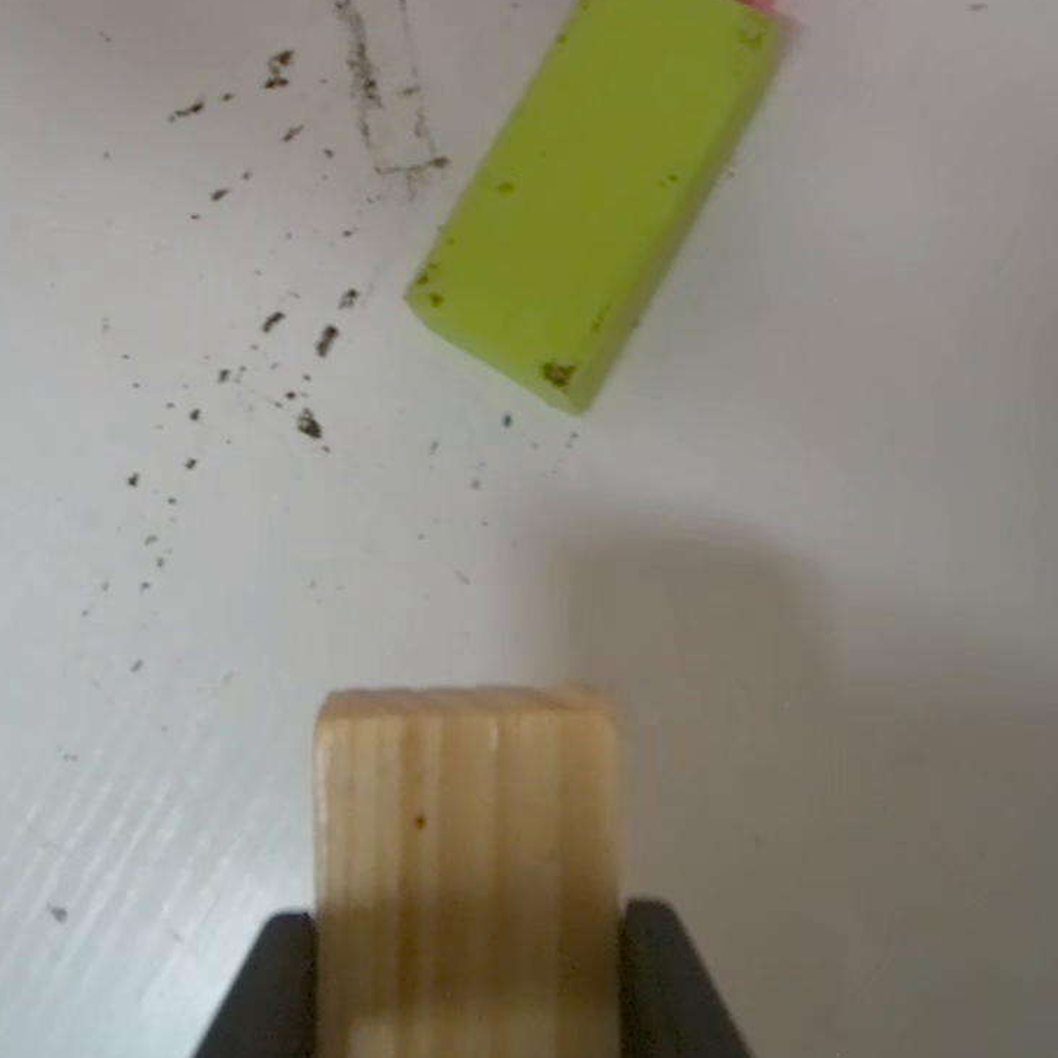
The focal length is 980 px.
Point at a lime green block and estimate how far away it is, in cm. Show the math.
Location: (598, 169)
Edges: (506, 124), (689, 225)
Size in the image = √((689 − 506)² + (225 − 124)²) = 209 px
Physical size ≈ 3.2 cm
Distance from the camera = focal length × physical size ÷ size in the image = 980 × 3.2 ÷ 209 = 15.0 cm
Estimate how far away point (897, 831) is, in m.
0.132
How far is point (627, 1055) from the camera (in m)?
0.084
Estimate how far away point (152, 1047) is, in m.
0.146
